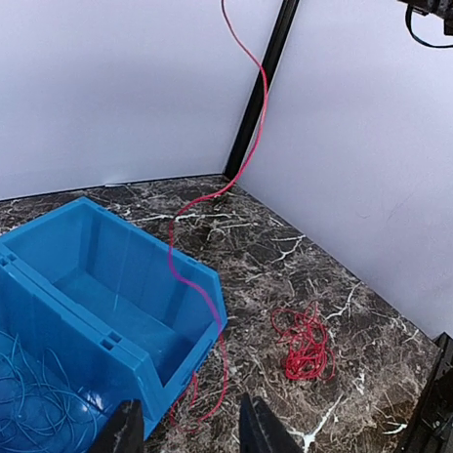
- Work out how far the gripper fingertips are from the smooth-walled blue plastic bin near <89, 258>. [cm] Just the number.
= 38.4
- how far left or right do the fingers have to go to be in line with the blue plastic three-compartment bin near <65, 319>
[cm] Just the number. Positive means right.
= -10.3
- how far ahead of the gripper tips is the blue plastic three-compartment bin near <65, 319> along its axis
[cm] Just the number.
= 15.0
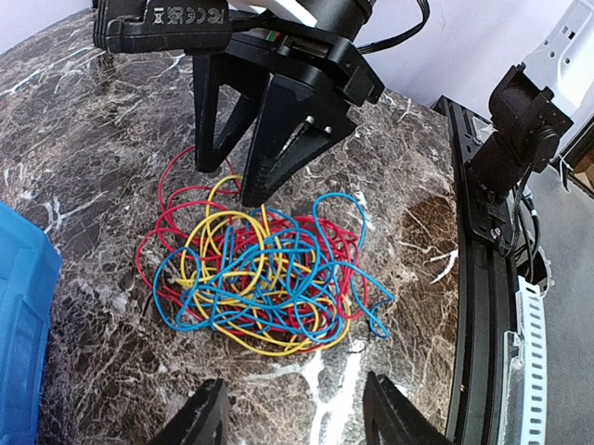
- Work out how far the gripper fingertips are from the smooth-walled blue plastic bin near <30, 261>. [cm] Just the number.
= 14.8
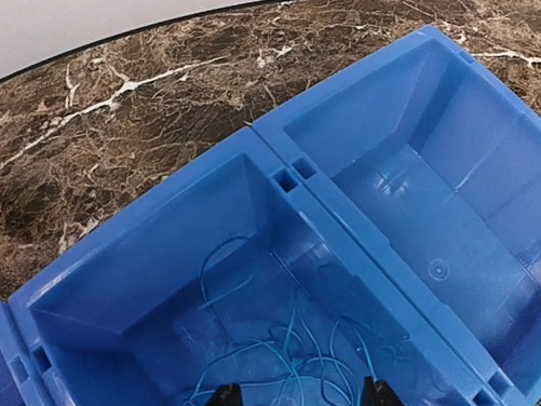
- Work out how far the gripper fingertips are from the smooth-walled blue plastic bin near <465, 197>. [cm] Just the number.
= 24.7
